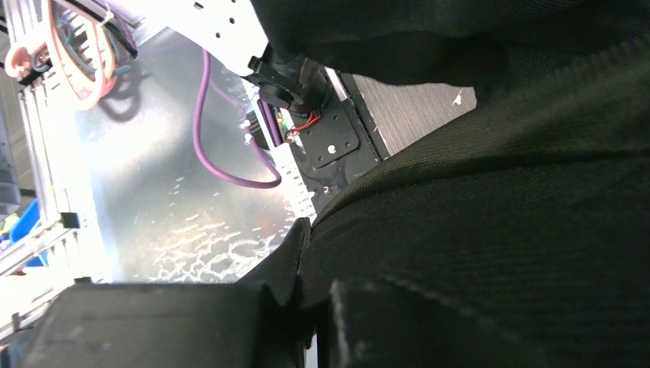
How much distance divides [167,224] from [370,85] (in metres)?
0.365

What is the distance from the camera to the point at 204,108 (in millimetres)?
535

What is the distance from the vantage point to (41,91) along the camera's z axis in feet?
2.217

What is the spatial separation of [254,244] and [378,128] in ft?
0.750

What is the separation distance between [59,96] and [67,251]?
0.301 metres

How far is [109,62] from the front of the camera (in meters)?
0.571

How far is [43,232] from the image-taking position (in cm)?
57.7

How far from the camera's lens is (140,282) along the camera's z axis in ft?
1.730

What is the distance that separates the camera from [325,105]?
459mm

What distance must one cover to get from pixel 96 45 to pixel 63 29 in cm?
14.9

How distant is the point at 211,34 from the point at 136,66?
36.9 centimetres

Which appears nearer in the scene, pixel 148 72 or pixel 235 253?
pixel 235 253

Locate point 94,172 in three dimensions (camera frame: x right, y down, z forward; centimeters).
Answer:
(-40.5, -2.0, 59.4)

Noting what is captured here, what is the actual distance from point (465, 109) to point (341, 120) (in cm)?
15.1

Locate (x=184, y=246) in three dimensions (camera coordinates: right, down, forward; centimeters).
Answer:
(-20.9, 9.3, 51.0)

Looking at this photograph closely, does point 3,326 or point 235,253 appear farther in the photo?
point 3,326

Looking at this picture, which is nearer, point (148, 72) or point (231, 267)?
point (231, 267)

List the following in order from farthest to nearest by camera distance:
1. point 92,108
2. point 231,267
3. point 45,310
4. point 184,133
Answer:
point 92,108
point 184,133
point 231,267
point 45,310

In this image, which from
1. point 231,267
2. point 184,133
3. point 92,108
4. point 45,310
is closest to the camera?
point 45,310

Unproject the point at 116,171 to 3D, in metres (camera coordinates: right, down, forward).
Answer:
(-0.356, -0.022, 0.578)

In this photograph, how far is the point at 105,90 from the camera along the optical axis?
0.576 metres

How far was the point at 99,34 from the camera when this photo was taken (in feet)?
1.895

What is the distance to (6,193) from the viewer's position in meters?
0.656
